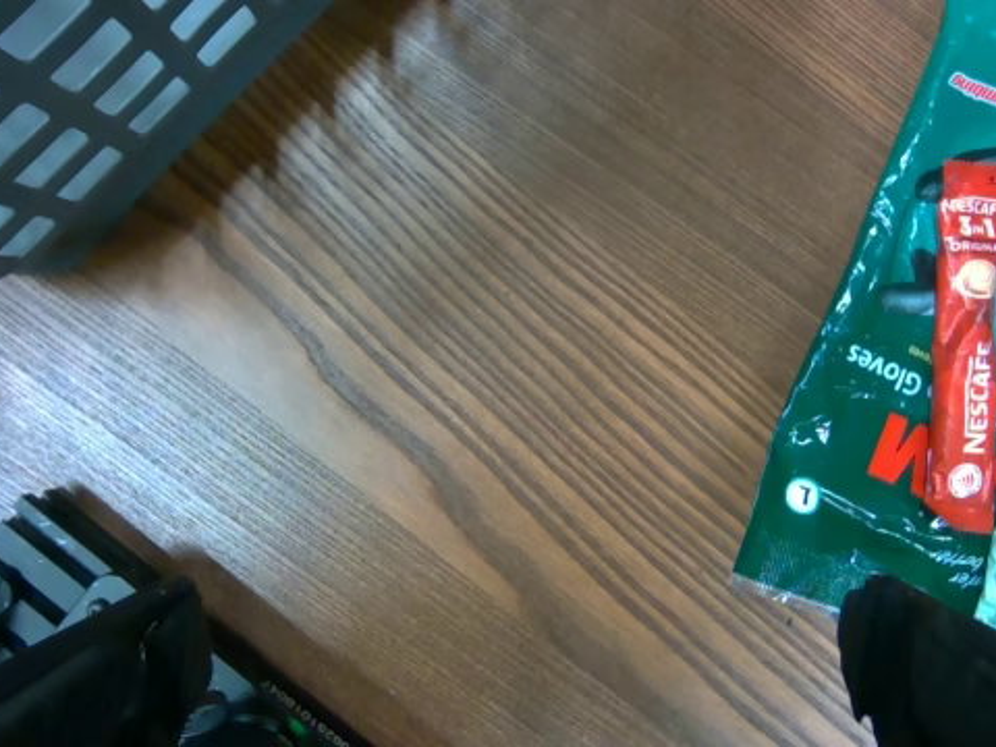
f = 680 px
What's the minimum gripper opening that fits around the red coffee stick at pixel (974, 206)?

2.3 cm or so.

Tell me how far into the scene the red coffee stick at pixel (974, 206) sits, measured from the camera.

It's about 28.2 cm away.

